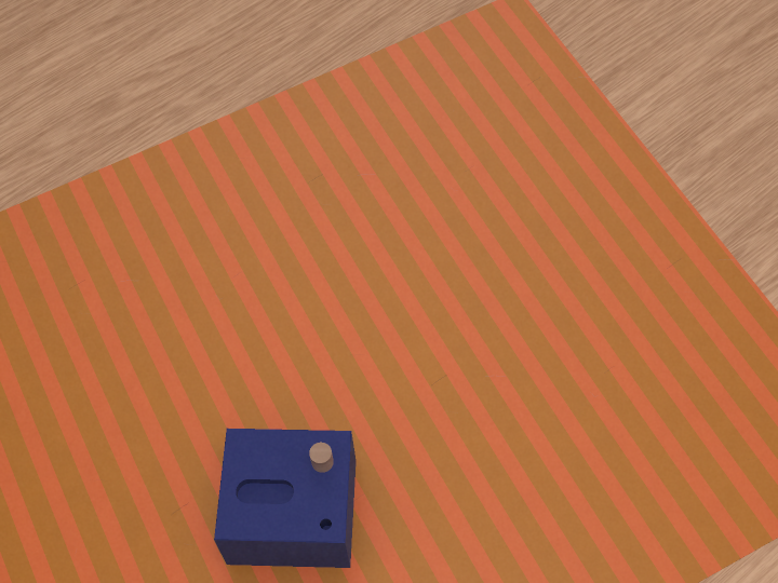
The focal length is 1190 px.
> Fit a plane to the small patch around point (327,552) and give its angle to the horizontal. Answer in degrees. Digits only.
90
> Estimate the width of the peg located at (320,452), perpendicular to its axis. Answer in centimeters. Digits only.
1
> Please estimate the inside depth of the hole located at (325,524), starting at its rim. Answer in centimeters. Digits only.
1
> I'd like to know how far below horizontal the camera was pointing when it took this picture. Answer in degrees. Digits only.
60
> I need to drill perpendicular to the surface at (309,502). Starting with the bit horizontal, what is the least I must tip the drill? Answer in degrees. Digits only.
90
